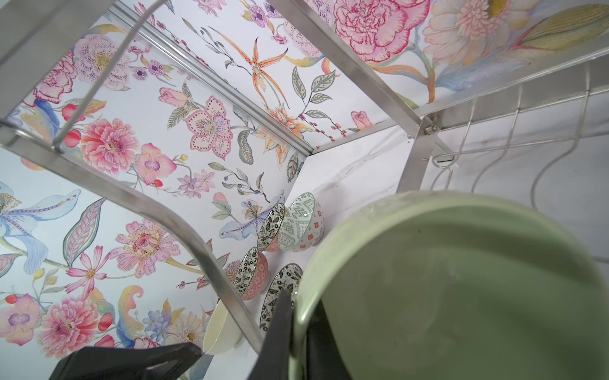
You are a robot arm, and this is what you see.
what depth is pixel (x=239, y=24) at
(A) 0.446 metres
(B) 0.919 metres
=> A
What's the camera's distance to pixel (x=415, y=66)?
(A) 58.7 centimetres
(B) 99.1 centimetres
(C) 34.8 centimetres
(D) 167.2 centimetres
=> C
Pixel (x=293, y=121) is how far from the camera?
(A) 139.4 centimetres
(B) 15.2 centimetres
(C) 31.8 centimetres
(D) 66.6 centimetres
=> D
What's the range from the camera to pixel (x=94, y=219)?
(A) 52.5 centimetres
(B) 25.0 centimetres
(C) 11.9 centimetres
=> A
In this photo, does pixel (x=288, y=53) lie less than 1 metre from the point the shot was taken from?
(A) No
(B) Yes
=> B
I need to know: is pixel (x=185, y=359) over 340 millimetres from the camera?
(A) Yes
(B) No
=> B
